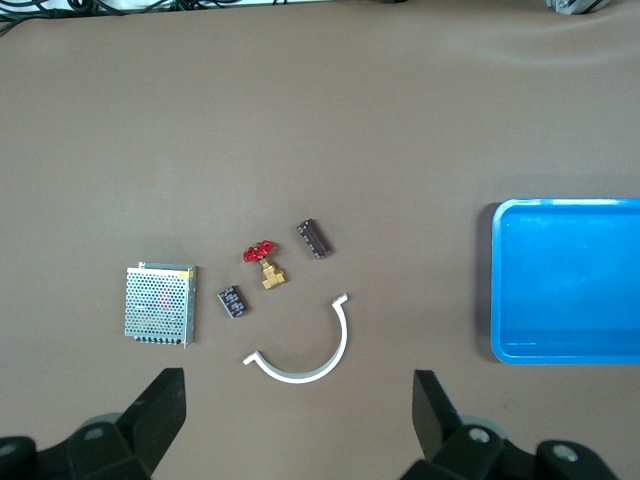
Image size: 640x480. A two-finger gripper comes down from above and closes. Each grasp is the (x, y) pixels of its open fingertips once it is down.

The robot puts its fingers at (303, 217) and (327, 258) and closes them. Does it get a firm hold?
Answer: Yes

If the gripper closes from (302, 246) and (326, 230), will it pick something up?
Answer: Yes

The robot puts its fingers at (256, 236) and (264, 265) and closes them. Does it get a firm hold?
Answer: Yes

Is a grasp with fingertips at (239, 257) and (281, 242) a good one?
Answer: Yes

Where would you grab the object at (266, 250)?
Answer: [[255, 239], [266, 263]]

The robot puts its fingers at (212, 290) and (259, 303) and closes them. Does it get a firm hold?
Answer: Yes

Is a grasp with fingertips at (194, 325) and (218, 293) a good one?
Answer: No

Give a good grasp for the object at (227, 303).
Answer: [[222, 308], [246, 292]]

